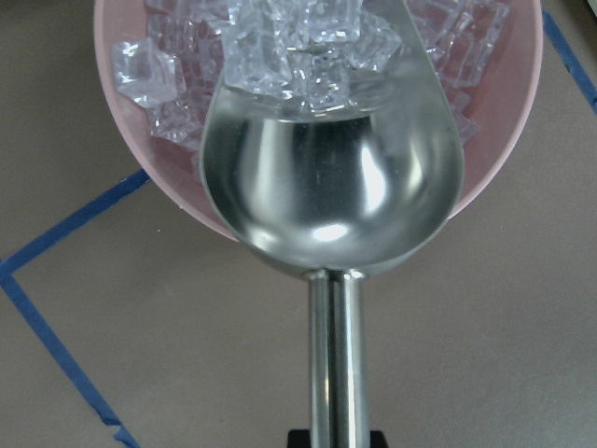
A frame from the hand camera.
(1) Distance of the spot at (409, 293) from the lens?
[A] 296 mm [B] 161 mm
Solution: [A] 296 mm
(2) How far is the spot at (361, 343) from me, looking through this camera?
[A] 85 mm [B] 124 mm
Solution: [B] 124 mm
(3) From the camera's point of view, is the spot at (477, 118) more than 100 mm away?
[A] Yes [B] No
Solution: [A] Yes
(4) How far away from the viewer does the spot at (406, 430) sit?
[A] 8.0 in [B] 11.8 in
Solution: [B] 11.8 in
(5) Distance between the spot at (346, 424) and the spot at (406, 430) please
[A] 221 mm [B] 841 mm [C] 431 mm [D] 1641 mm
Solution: [A] 221 mm
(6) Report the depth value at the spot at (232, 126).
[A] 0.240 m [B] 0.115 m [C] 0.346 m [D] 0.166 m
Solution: [D] 0.166 m
